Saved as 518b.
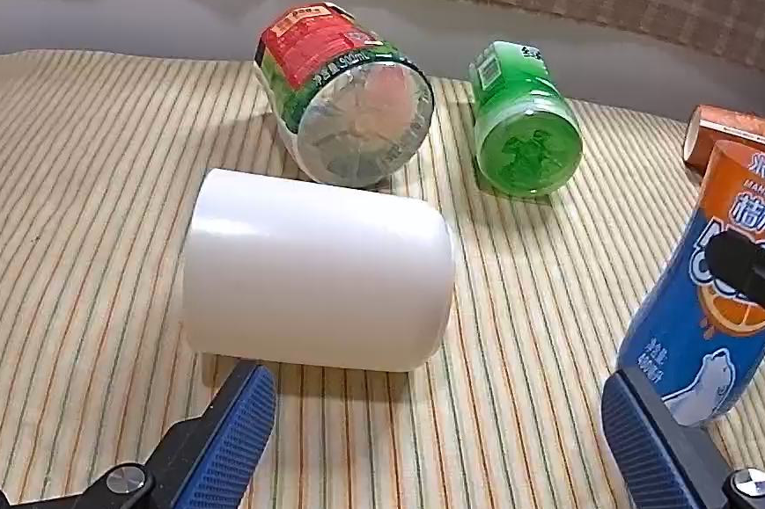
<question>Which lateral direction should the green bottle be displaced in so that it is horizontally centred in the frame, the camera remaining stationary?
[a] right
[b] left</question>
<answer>b</answer>
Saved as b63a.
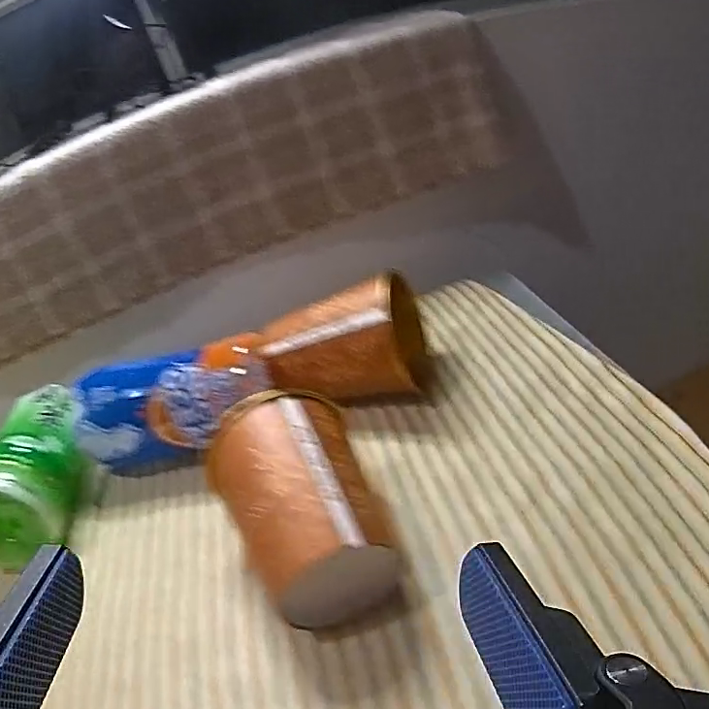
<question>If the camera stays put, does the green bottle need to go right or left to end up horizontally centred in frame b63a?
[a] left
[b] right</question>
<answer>b</answer>
